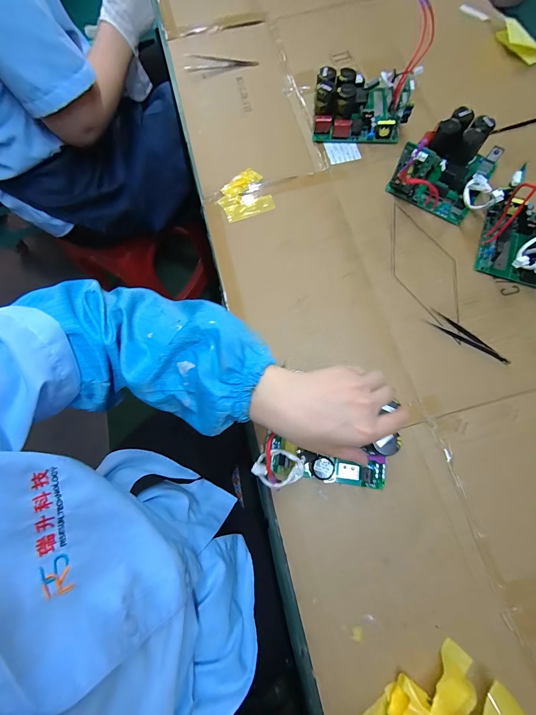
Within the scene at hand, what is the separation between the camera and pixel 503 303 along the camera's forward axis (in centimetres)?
41.5

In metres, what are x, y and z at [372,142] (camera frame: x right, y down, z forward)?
(0.172, -0.353, 0.504)

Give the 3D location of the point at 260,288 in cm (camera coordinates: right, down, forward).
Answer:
(-1.0, -9.4, 42.0)

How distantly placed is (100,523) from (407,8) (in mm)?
963

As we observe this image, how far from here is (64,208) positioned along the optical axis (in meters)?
0.62

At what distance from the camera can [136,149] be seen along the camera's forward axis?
2.155 feet

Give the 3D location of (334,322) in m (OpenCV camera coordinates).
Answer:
(0.088, -0.046, 0.408)

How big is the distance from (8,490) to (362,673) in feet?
1.16

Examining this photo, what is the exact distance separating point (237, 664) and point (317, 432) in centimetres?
33.4

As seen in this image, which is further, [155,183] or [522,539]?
[155,183]

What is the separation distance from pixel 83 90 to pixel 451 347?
0.65m

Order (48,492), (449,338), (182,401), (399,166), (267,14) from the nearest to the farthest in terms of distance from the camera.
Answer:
1. (48,492)
2. (182,401)
3. (449,338)
4. (399,166)
5. (267,14)

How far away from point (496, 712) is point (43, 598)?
1.229 ft

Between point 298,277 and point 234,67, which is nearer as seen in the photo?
point 298,277

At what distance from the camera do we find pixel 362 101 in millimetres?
499

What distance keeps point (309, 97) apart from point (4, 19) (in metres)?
0.44

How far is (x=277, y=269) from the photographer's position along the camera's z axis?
43.0cm

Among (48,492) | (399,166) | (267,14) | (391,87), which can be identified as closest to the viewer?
(48,492)

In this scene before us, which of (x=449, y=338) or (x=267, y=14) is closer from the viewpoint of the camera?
(x=449, y=338)

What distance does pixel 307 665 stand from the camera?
0.31 m

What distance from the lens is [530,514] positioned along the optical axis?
331 millimetres

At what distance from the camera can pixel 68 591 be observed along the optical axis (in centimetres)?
20.6

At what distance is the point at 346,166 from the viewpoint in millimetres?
492
